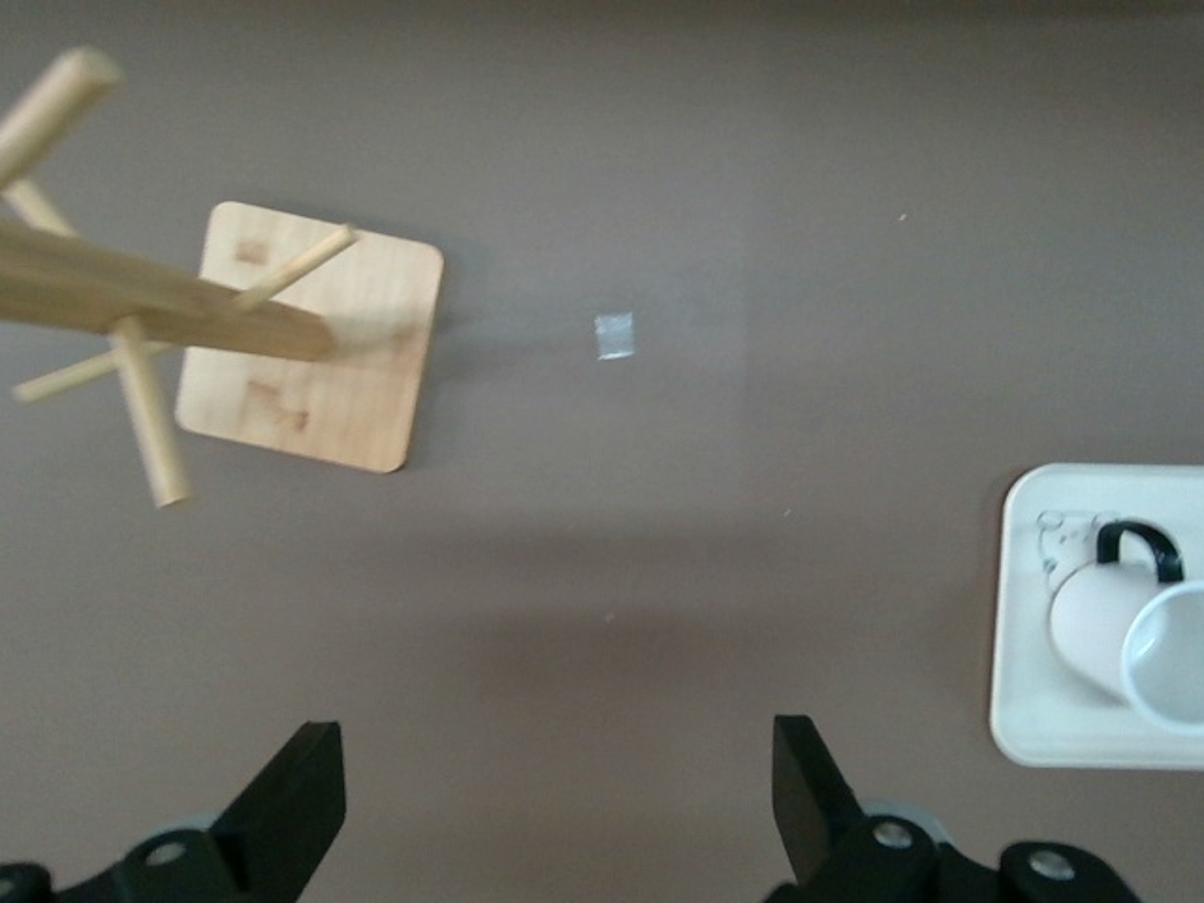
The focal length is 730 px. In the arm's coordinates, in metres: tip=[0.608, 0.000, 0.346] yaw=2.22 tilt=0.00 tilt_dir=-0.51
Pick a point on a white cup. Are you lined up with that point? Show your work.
White cup: at (1125, 625)
Spot straight below the gripper: (595, 502)
Offset right in the image ≈ 0.336 m
Offset up in the image ≈ -0.073 m
Image right, in the arm's axes = (cos(yaw), sin(yaw)) = (cos(2.22), sin(2.22)) = (-0.605, 0.797)
Image up, in the arm's axes = (-sin(yaw), cos(yaw)) = (-0.797, -0.605)
Move = offset right · image right + offset up · image up = 0.336 · (-0.605, 0.797) + (-0.073) · (-0.797, -0.605) = (-0.145, 0.312) m
Target = tip + move = (0.608, 0.000) + (-0.145, 0.312) = (0.463, 0.312) m
Distance to move = √((-0.145)² + 0.312²) = 0.344 m
Lined up (within 0.02 m)? 0.344 ≥ 0.02, so no
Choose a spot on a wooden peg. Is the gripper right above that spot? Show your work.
Wooden peg: at (81, 76)
Spot straight below the gripper: (595, 502)
Offset right in the image ≈ -0.118 m
Offset up in the image ≈ 0.157 m
Image right, in the arm's axes = (cos(yaw), sin(yaw)) = (cos(2.22), sin(2.22)) = (-0.605, 0.797)
Image up, in the arm's axes = (-sin(yaw), cos(yaw)) = (-0.797, -0.605)
Move = offset right · image right + offset up · image up = -0.118 · (-0.605, 0.797) + 0.157 · (-0.797, -0.605) = (-0.054, -0.189) m
Target = tip + move = (0.608, 0.000) + (-0.054, -0.189) = (0.554, -0.189) m
Distance to move = √((-0.054)² + (-0.189)²) = 0.197 m
Lined up (within 0.02 m)? 0.197 ≥ 0.02, so no
